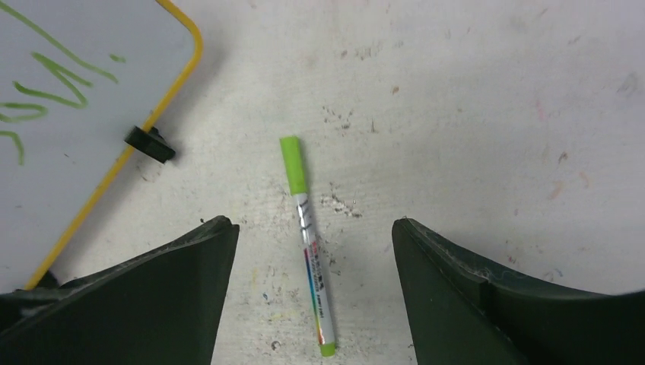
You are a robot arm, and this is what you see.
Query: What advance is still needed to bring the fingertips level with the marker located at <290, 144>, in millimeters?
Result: In the pointing direction, the distance still to close between the jaws and the marker located at <290, 144> is 82 mm.
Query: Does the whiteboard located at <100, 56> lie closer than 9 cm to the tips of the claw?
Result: no
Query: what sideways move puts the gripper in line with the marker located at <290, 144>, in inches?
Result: The side offset from the fingertips to the marker located at <290, 144> works out to 0.7 in to the left.
